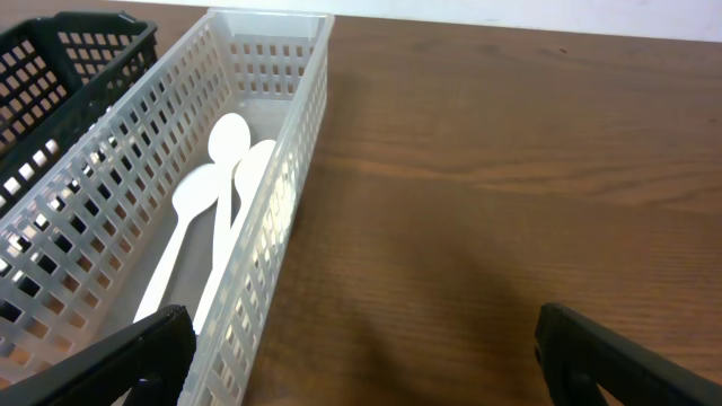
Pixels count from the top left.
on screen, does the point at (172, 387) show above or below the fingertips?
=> The point at (172, 387) appears below the fingertips in the 2D image.
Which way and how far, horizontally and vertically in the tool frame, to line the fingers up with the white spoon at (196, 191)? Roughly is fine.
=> Go 0.14 m left and 0.05 m down.
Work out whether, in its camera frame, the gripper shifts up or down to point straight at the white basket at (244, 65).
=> In the picture, up.
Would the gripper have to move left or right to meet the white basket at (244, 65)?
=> I'd say left.
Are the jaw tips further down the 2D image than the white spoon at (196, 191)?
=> Yes.
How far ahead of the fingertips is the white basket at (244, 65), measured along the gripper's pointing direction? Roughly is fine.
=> Roughly 0.33 m.
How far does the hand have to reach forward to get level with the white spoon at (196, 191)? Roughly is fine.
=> About 0.21 m along the axis.
